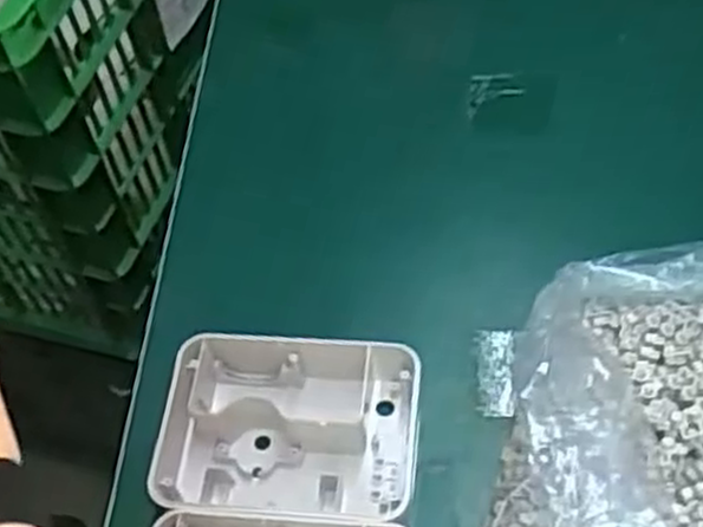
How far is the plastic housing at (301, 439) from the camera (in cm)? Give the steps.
Edge pixels: (159, 428), (417, 427)
True size ≈ 13.2 cm
Apparent size = √((417 − 159)² + (428 − 427)²) = 258 px
Focal length ≈ 950 px
Depth = focal length × true size ÷ apparent size = 950 × 13.2 ÷ 258 = 48.6 cm
